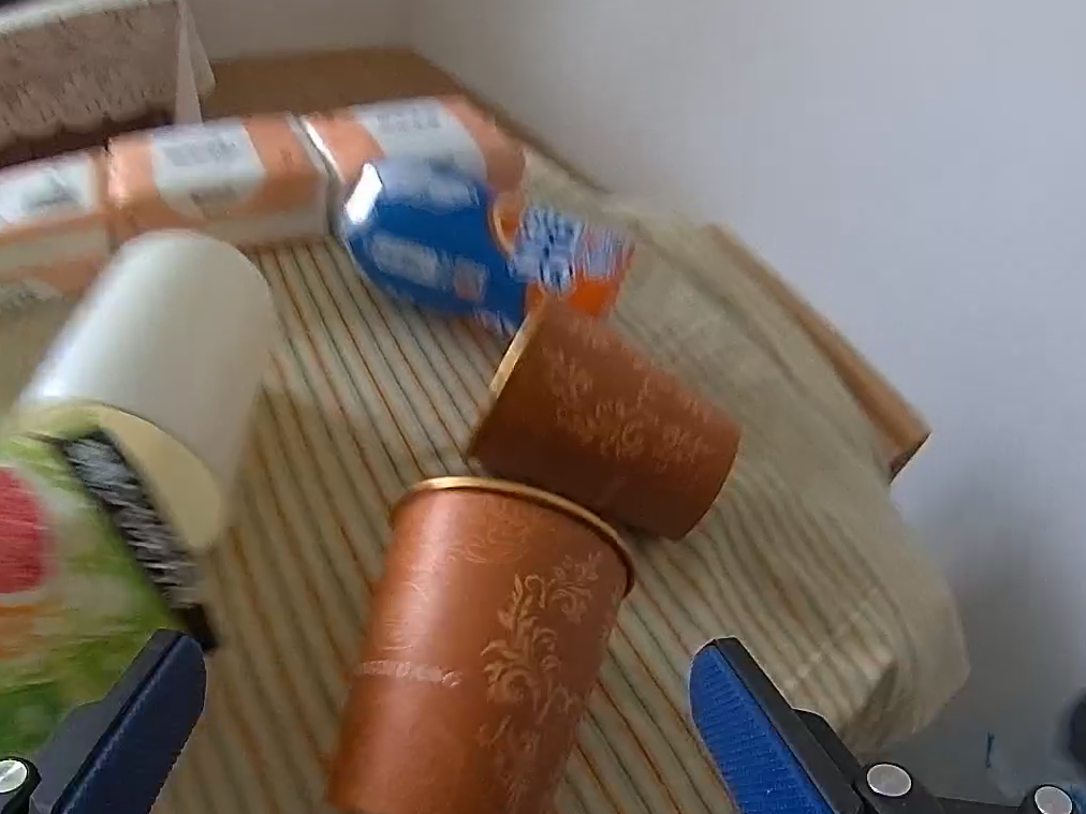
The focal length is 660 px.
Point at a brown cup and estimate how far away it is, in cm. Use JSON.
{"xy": [483, 660], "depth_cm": 14.2}
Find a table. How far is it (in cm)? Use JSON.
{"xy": [660, 813], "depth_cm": 17.6}
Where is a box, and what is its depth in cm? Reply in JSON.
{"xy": [10, 228], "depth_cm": 25.2}
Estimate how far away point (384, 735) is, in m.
0.14
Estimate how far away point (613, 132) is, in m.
1.07
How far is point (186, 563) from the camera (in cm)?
14.2
